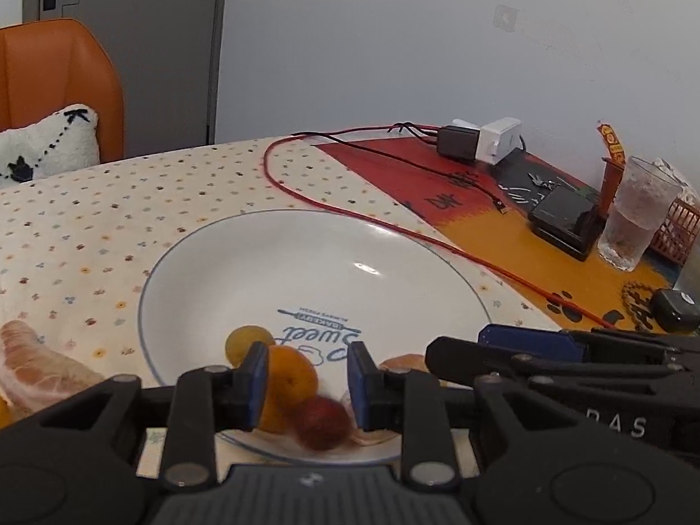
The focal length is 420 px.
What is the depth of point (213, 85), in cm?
186.5
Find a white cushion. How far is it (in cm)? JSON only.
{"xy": [60, 144], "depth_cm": 65.7}
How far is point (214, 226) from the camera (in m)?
0.290
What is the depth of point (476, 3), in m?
0.759
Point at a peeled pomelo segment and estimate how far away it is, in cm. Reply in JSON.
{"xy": [35, 375], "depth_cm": 18.4}
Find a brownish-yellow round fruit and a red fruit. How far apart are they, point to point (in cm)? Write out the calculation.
Brownish-yellow round fruit: pixel (235, 339), depth: about 22.2 cm
Red fruit: pixel (320, 421), depth: about 17.5 cm
Difference across the image: about 5.2 cm
Depth difference = 22.2 - 17.5 = 4.7 cm
Total distance = sqrt(difference across the image^2 + depth difference^2) = sqrt(5.2^2 + 4.7^2) = 7.0 cm
